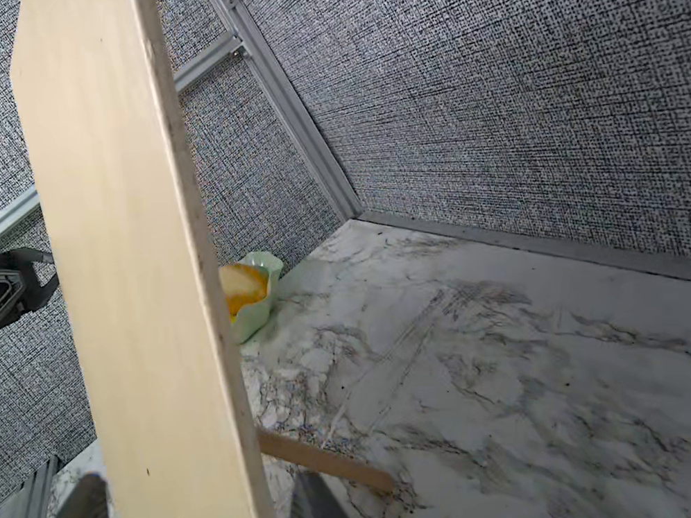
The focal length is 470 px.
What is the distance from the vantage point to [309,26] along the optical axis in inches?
28.01

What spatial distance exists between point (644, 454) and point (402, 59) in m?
0.433

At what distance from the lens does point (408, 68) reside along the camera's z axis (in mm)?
619

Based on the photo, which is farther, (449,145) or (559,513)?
(449,145)

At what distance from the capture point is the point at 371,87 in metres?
0.699

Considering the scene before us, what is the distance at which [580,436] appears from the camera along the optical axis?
0.423 metres

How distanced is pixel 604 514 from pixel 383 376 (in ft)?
0.769

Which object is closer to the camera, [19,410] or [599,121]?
[599,121]

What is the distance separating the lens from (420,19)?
546 millimetres

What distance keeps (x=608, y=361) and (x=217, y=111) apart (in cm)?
67.0

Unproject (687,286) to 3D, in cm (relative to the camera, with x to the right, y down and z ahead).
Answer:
(26.4, 1.9, 48.8)

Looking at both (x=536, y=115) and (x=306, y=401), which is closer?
(x=536, y=115)

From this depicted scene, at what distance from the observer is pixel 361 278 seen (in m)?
0.774

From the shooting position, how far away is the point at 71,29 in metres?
0.134

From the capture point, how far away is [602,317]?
1.652 ft

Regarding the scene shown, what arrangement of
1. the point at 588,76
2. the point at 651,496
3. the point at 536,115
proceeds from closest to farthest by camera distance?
the point at 651,496
the point at 588,76
the point at 536,115

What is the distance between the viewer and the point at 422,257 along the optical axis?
0.736m

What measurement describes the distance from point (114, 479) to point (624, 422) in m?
0.363

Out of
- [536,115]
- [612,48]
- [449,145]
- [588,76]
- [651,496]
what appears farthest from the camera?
[449,145]

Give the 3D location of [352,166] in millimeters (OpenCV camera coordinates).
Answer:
(4, -161, 895)

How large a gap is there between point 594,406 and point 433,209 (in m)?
0.385

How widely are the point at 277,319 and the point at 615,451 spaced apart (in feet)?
1.649

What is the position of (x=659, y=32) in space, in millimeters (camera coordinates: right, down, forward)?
(204, -147, 395)
